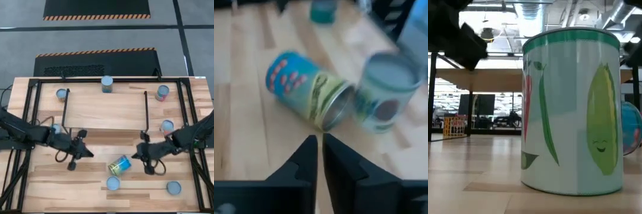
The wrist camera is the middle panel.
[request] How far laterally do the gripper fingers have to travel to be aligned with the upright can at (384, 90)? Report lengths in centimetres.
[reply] 8 cm to the right
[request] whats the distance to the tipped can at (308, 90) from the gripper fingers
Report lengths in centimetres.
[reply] Around 12 cm
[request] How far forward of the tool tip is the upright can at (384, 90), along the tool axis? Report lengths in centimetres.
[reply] Around 10 cm
